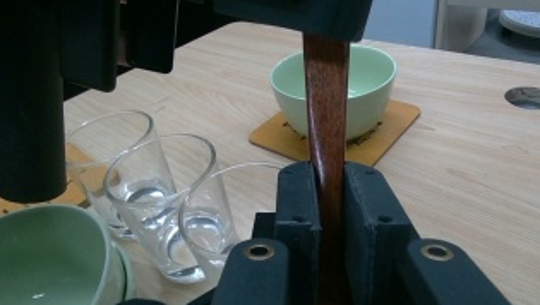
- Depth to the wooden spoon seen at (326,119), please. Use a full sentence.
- The camera depth at the wooden spoon seen at (326,119) is 0.090 metres.
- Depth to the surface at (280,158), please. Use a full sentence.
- The camera depth at the surface at (280,158) is 0.371 metres.
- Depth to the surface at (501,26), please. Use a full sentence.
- The camera depth at the surface at (501,26) is 1.914 metres.
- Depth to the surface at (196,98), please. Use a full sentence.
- The camera depth at the surface at (196,98) is 0.511 metres.
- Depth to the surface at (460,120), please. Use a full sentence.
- The camera depth at the surface at (460,120) is 0.370 metres.
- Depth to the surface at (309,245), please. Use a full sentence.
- The camera depth at the surface at (309,245) is 0.073 metres.
